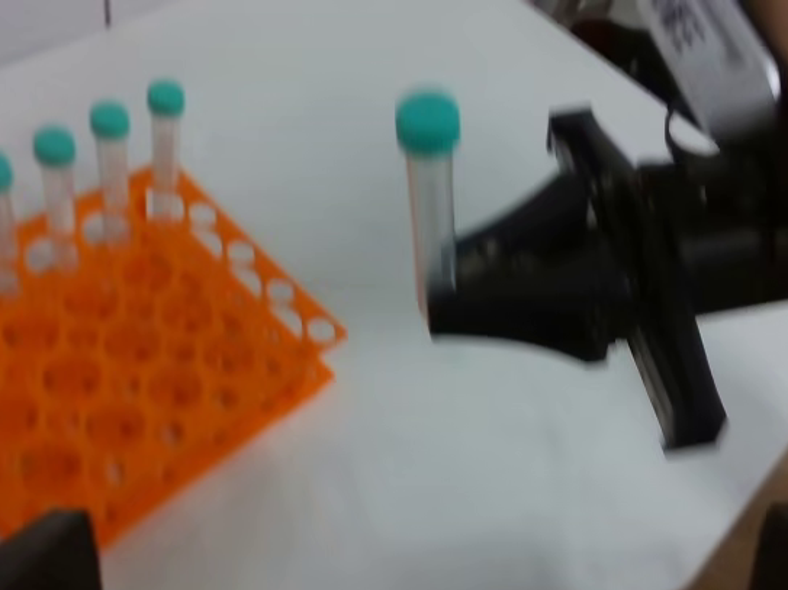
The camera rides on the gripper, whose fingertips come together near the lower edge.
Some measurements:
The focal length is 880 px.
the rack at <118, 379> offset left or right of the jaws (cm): 15.3 left
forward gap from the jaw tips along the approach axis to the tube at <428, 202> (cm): 18.8
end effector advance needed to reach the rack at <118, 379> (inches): 12.8
